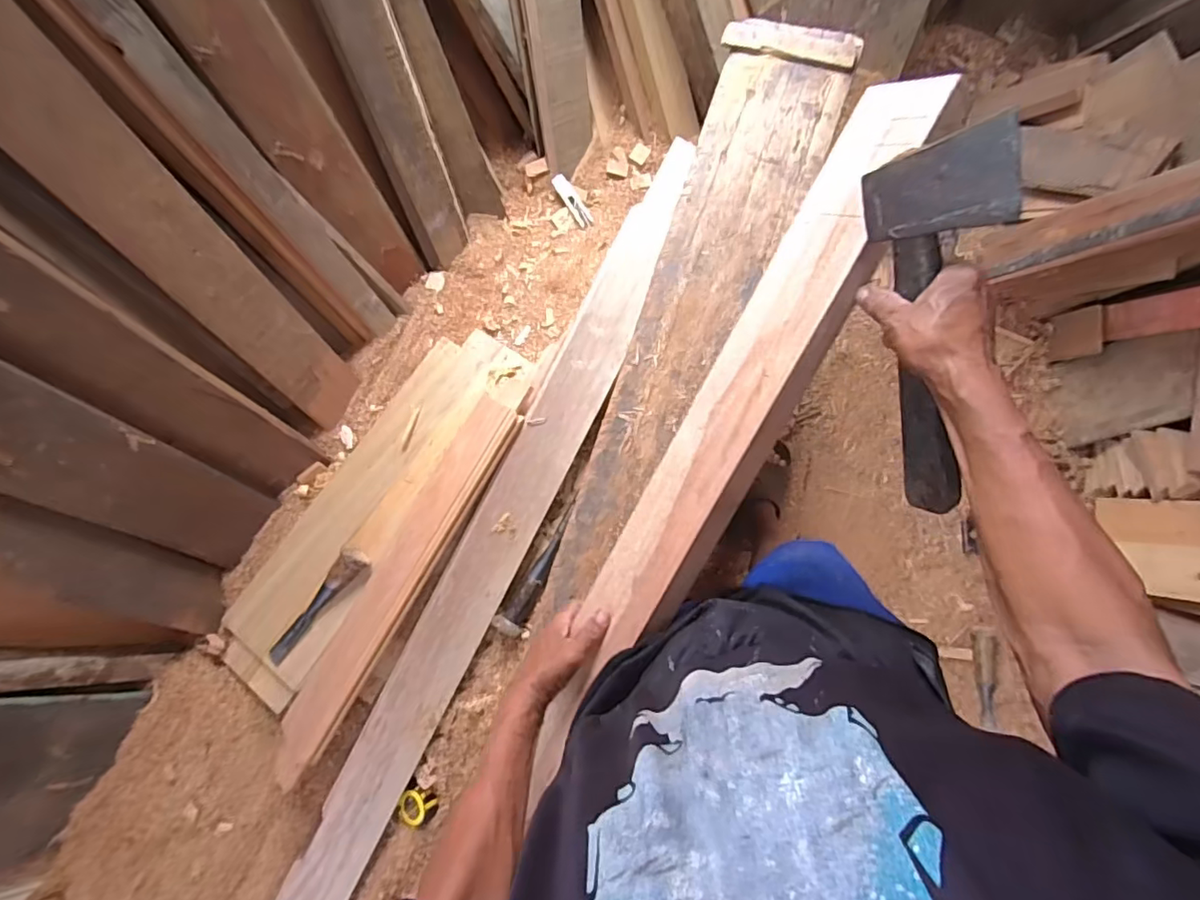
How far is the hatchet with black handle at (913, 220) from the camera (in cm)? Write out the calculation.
Opposite edges: (940, 138), (956, 505)
True size ≈ 32.8 cm
Size in pixels = √((956 − 940)² + (505 − 138)²) = 367 px
Focal length ≈ 550 px
Distance = focal length × true size ÷ size in pixels = 550 × 32.8 ÷ 367 = 49.2 cm
